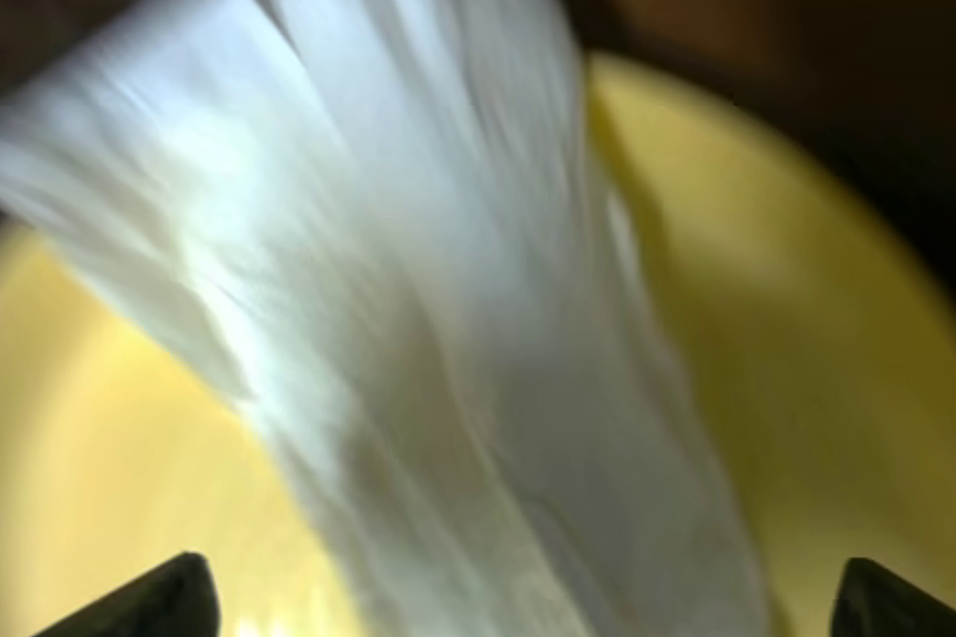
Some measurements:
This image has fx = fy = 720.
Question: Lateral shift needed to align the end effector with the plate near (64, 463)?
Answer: 7.9 centimeters to the left

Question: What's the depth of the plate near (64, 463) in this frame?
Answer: 12.5 centimeters

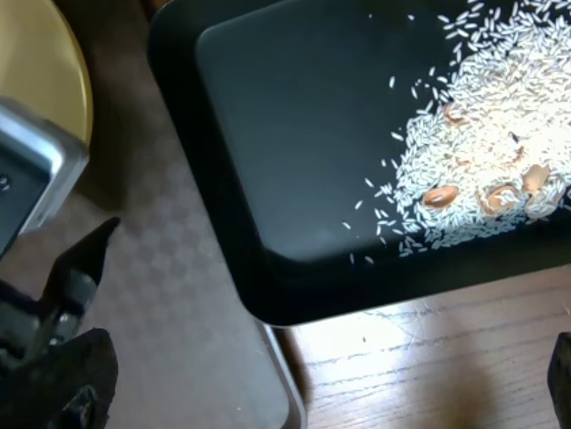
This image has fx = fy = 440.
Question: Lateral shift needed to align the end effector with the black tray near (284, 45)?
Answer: 2.6 centimeters to the left

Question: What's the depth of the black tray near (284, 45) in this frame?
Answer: 25.3 centimeters

